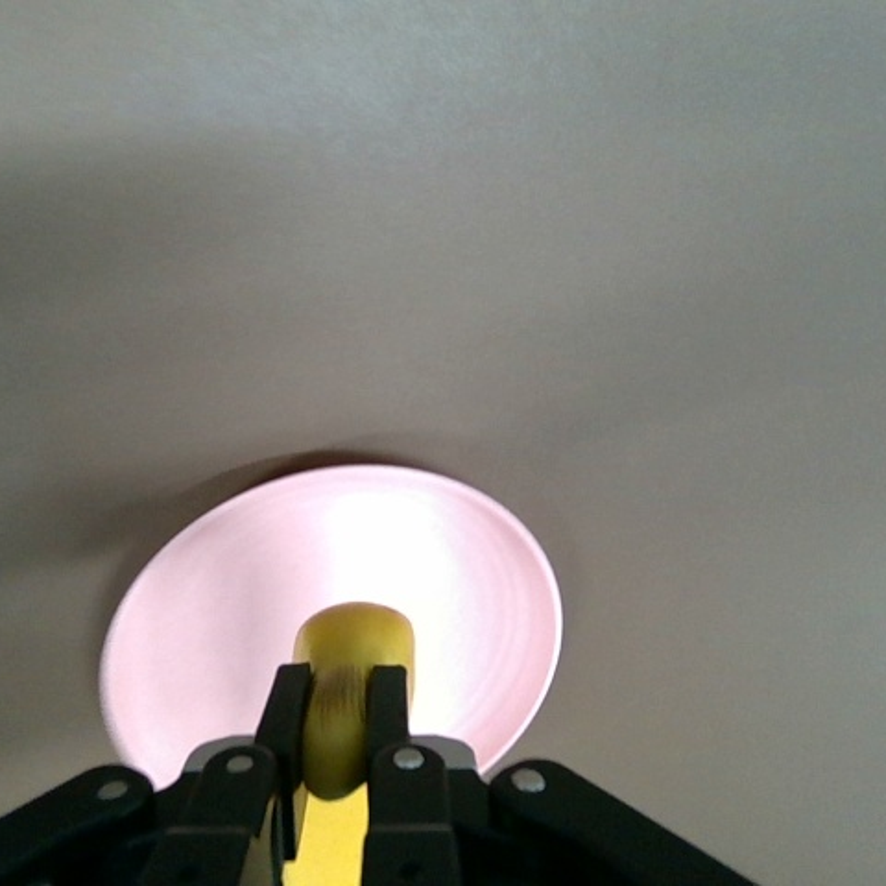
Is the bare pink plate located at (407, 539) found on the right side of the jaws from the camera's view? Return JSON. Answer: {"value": true}
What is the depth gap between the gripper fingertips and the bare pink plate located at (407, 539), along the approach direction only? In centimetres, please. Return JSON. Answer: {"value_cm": 14.5}
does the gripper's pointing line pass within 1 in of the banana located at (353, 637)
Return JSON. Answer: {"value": true}
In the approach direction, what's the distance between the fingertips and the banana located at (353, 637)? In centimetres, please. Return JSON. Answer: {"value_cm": 0.7}
